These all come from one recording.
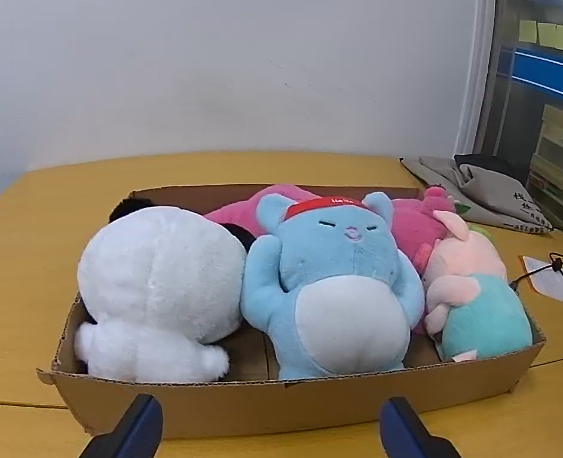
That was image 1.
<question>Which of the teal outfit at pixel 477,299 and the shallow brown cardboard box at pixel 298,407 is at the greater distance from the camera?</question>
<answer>teal outfit</answer>
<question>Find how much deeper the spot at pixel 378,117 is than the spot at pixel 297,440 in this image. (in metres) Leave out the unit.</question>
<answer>0.744</answer>
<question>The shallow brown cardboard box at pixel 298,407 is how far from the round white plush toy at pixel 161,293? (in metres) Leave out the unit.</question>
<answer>0.140</answer>
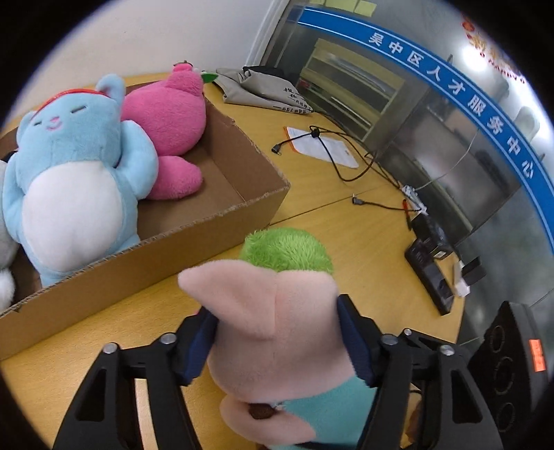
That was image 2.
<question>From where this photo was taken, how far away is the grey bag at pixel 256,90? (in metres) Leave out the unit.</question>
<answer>0.523</answer>
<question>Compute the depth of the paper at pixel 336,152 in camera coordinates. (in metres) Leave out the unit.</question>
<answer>0.507</answer>
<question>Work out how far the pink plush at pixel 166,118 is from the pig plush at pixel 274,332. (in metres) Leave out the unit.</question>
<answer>0.257</answer>
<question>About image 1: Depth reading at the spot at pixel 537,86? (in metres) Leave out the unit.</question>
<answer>0.848</answer>
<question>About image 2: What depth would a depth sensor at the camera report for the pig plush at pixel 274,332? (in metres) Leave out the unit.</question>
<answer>0.092</answer>
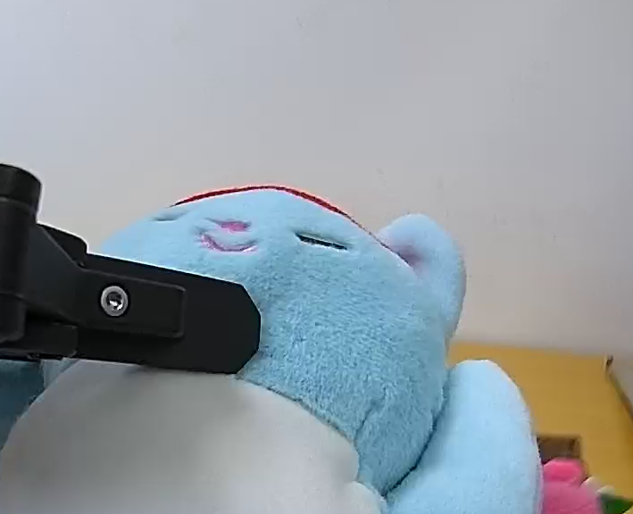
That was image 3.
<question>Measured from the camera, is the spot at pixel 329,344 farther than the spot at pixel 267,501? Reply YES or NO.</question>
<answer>YES.</answer>
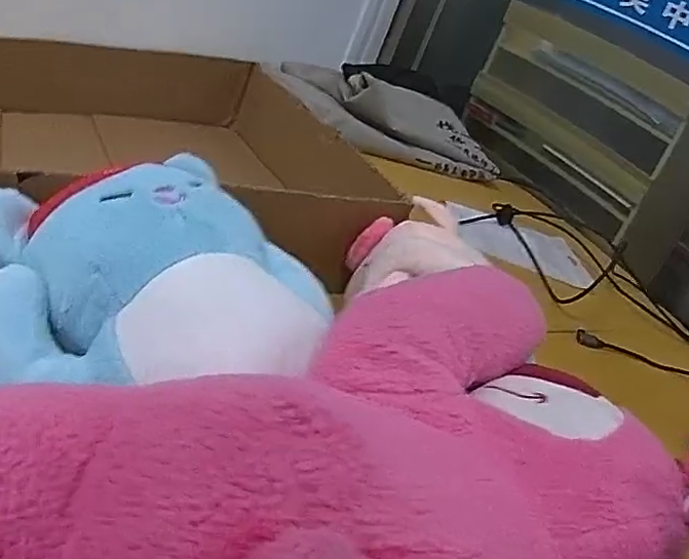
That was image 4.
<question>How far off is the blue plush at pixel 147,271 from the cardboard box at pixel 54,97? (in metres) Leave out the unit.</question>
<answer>0.464</answer>
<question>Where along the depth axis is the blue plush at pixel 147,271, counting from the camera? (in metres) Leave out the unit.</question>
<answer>0.241</answer>
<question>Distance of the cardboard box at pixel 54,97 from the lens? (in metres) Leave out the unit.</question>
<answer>0.600</answer>
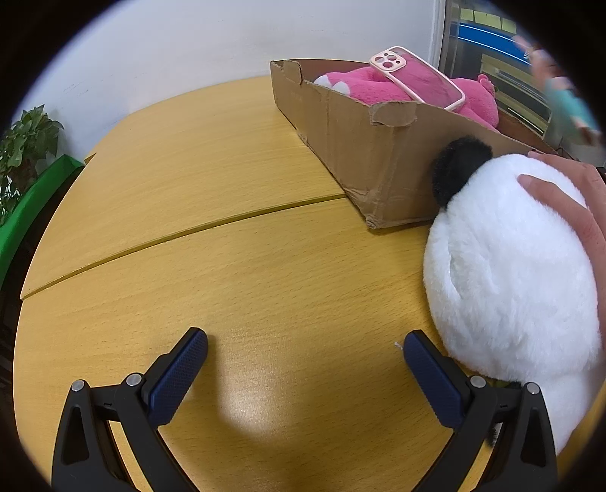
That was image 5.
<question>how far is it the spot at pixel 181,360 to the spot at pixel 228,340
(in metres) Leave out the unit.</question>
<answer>0.045</answer>
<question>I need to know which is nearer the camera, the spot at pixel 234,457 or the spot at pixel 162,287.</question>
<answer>spot at pixel 234,457</answer>
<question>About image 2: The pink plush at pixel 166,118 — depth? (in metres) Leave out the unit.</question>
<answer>0.202</answer>
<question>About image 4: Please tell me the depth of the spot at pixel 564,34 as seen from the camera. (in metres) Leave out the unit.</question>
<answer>0.995</answer>
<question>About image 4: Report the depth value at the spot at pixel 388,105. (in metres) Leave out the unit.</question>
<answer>0.952</answer>
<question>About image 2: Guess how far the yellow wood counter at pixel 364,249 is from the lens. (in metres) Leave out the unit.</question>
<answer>0.335</answer>
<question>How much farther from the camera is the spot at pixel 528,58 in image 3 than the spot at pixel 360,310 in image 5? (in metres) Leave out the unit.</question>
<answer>0.629</answer>
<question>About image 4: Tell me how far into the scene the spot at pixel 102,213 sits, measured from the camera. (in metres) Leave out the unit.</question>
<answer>0.257</answer>
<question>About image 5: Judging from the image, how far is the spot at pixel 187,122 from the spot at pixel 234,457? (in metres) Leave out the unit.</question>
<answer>0.507</answer>
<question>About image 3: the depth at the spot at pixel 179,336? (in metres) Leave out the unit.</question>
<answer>0.097</answer>
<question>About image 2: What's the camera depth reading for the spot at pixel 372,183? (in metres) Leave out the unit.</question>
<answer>0.498</answer>
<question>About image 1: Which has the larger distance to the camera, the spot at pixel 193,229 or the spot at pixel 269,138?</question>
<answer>spot at pixel 269,138</answer>
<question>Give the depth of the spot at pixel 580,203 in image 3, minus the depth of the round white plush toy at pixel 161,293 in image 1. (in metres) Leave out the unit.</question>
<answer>0.533</answer>
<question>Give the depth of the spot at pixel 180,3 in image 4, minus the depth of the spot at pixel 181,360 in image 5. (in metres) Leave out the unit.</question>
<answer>0.937</answer>
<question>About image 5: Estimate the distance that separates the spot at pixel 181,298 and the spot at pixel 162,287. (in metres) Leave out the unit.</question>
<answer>0.021</answer>
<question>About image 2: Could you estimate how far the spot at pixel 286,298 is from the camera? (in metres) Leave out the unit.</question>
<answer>0.099</answer>
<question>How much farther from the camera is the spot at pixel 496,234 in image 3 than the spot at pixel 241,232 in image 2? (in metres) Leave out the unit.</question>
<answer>0.614</answer>
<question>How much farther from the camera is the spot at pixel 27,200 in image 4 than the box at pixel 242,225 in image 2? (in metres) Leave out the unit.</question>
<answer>0.087</answer>
